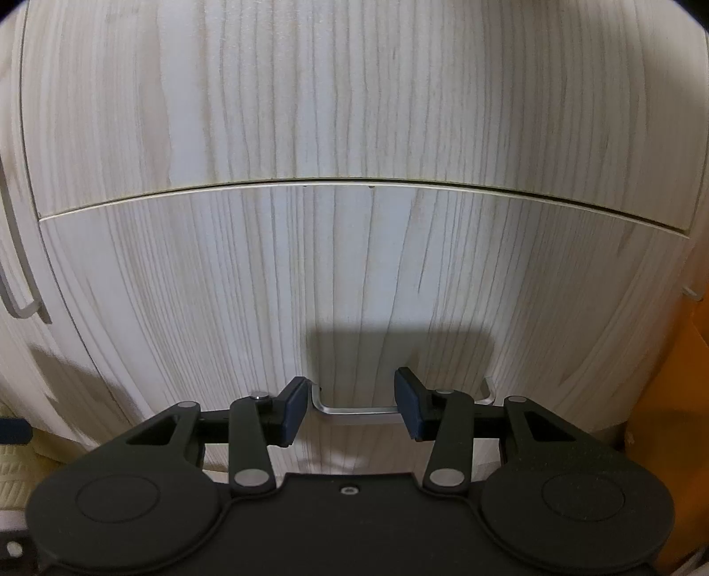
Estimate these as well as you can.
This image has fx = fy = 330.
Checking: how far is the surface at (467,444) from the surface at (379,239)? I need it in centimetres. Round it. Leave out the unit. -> 8
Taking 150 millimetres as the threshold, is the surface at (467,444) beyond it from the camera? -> no
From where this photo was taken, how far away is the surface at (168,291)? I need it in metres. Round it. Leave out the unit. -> 0.13
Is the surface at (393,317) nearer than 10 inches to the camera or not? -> yes
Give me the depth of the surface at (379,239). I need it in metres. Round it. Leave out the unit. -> 0.12
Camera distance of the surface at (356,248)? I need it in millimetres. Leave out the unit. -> 124
